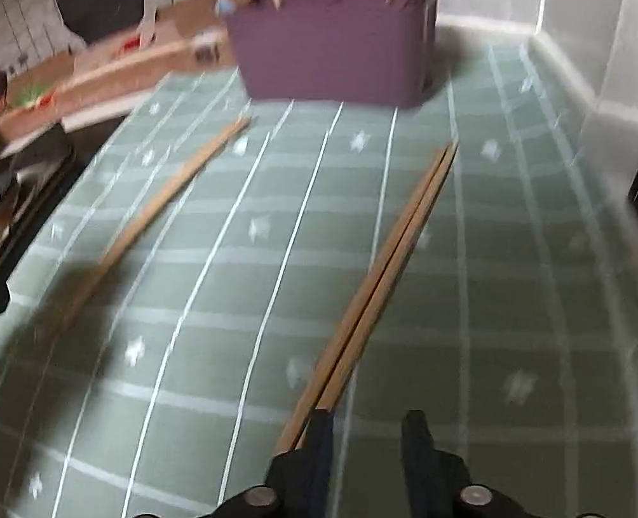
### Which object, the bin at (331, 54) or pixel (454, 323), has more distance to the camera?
bin at (331, 54)

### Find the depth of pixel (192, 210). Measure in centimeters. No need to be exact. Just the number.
28

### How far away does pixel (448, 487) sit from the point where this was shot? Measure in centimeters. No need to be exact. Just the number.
7

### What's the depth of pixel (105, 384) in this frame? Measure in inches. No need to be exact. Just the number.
7

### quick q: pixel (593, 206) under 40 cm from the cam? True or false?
True.

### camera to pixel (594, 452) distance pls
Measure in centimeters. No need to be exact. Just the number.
12

